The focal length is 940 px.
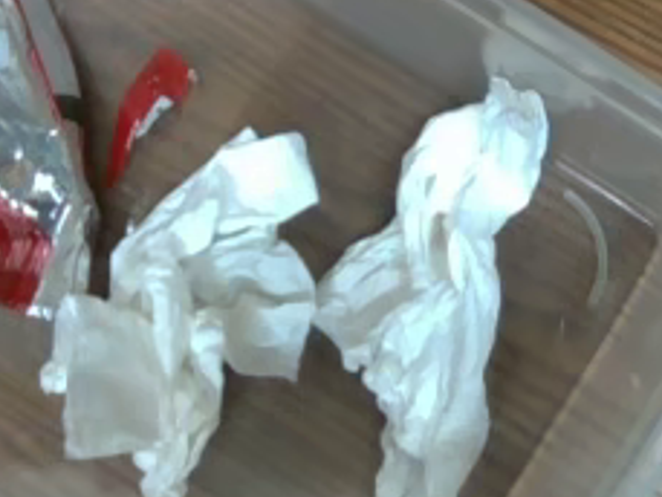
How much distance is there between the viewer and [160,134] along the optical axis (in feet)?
1.088

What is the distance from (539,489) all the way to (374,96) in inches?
5.57

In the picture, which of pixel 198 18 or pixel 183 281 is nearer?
pixel 183 281

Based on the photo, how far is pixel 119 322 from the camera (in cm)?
29.5

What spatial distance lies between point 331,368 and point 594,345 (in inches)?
3.45

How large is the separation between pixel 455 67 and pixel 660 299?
0.101 m

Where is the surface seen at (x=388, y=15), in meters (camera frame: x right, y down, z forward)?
(0.018, -0.070, 0.282)

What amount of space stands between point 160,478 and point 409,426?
0.078 m

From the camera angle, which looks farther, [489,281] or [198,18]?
[198,18]

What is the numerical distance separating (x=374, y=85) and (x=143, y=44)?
0.269 ft

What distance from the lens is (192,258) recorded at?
12.04 inches

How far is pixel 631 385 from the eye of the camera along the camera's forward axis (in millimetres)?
298

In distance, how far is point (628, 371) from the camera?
299mm

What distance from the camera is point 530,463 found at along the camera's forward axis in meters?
0.304

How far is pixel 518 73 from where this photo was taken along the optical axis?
0.244 m

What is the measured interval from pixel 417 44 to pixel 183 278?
0.104 meters

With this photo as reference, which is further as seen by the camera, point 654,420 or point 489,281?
point 489,281

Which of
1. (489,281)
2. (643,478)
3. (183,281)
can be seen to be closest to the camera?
(643,478)

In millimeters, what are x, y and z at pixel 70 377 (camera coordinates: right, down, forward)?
(-75, 38, 289)

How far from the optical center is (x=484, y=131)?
28.0 centimetres

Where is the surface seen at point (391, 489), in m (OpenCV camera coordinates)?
(0.020, 0.075, 0.293)

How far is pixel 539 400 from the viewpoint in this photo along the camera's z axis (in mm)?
304

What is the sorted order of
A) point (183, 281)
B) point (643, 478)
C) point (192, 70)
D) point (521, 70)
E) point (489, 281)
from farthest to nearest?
point (192, 70), point (183, 281), point (489, 281), point (521, 70), point (643, 478)
